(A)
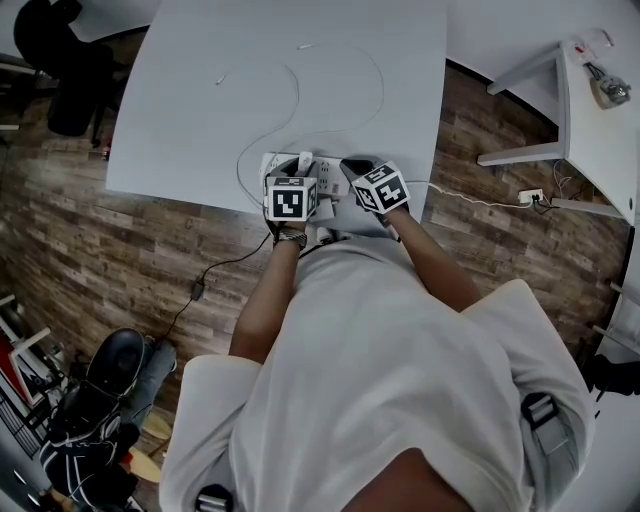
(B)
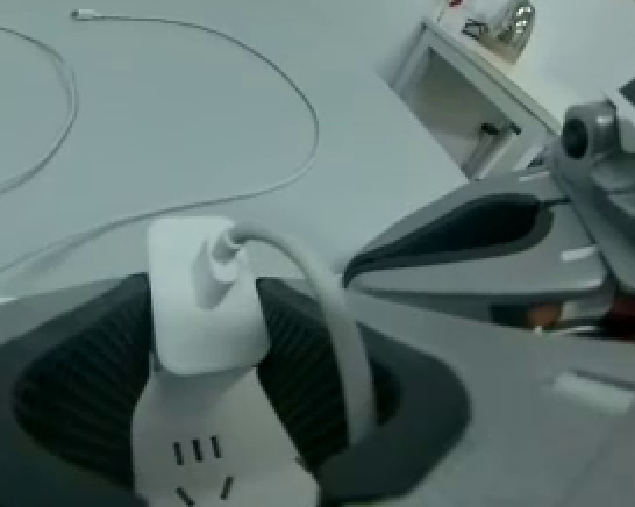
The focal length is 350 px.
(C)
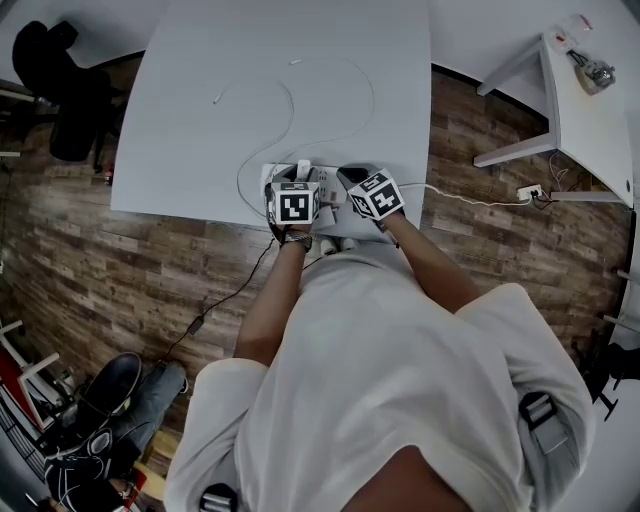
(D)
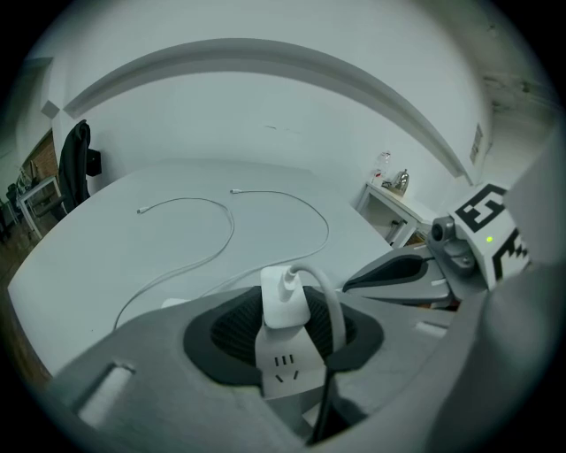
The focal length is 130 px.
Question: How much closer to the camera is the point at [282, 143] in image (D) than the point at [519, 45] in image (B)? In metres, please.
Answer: 0.247 metres

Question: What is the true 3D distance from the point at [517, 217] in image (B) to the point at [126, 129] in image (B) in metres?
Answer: Approximately 0.242 metres

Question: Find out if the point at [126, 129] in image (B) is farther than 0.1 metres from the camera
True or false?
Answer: True

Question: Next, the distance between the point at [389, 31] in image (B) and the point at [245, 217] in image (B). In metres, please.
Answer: Approximately 1.083 metres

